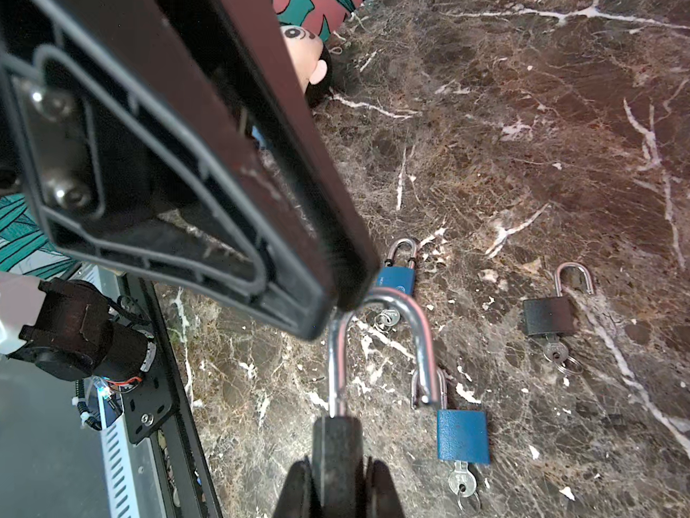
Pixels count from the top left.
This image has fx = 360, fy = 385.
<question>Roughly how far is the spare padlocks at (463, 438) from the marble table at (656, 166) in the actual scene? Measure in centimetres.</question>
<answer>27.0 cm</answer>
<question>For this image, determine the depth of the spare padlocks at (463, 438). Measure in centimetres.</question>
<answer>26.9 cm</answer>
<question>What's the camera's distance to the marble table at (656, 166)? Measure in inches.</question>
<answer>12.5 in</answer>
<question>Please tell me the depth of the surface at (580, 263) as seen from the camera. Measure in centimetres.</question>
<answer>30.2 cm</answer>
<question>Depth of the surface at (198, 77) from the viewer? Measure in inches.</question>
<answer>2.6 in</answer>
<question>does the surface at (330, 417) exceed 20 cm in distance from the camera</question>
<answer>No</answer>
